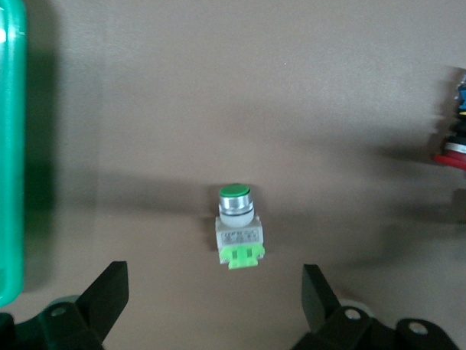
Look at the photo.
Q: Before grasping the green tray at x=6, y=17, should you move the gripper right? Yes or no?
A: No.
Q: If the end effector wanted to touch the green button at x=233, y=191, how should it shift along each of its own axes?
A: Right by 0.4 inches, up by 1.5 inches, forward by 2.9 inches.
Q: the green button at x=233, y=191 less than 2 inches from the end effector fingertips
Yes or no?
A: No.
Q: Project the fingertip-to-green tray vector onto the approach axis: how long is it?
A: 1.2 inches.
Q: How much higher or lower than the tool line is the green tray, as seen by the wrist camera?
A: Up by 6.0 inches.
